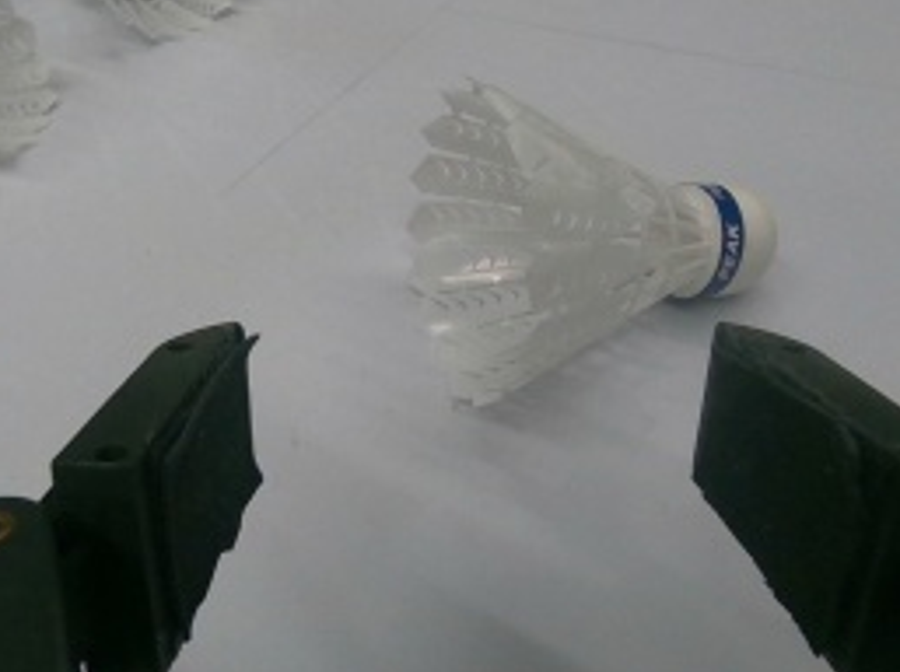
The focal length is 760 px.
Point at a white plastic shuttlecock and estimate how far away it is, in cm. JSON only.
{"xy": [558, 243], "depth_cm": 13.6}
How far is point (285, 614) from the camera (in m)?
0.135
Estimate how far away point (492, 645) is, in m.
0.129
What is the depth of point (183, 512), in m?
0.076
